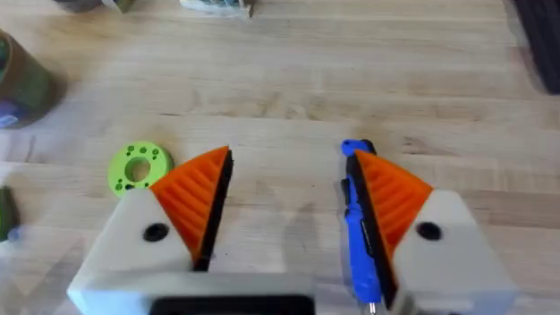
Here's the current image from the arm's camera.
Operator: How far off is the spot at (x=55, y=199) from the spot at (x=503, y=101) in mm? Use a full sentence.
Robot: Measured in 3D, the distance from the spot at (x=503, y=101) to the spot at (x=55, y=199) is 672 mm.
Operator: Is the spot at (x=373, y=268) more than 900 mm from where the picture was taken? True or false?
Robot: false
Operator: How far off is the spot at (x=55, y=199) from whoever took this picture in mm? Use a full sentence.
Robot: Measured from the camera, the spot at (x=55, y=199) is 489 mm away.
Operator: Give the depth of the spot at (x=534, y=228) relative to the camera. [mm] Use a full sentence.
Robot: Measured from the camera, the spot at (x=534, y=228) is 416 mm away.
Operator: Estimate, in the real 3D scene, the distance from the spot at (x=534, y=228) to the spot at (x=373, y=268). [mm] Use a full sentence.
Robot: Measured point to point, the spot at (x=534, y=228) and the spot at (x=373, y=268) are 224 mm apart.
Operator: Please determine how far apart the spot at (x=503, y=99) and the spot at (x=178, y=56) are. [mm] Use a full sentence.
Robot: The spot at (x=178, y=56) lies at a distance from the spot at (x=503, y=99) of about 508 mm.
